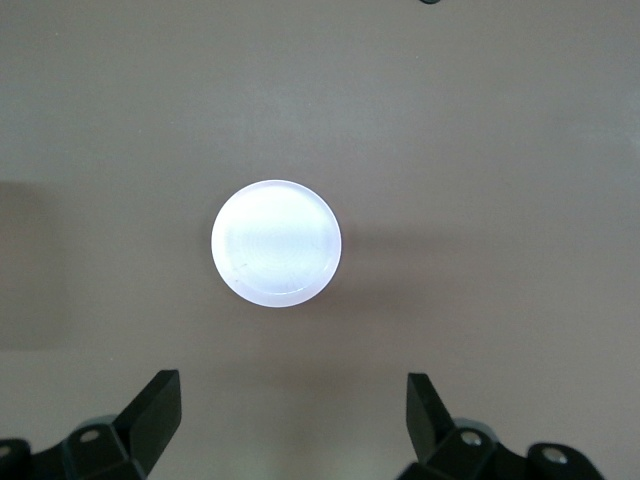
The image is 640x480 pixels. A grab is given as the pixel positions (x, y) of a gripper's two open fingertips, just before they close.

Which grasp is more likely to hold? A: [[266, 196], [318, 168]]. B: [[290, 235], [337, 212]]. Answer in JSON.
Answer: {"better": "B", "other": "slips"}

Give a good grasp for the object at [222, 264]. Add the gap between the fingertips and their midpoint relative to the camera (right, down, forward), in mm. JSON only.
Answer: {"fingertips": [[288, 250], [338, 278]], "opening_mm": 83, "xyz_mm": [-13, 33, 567]}

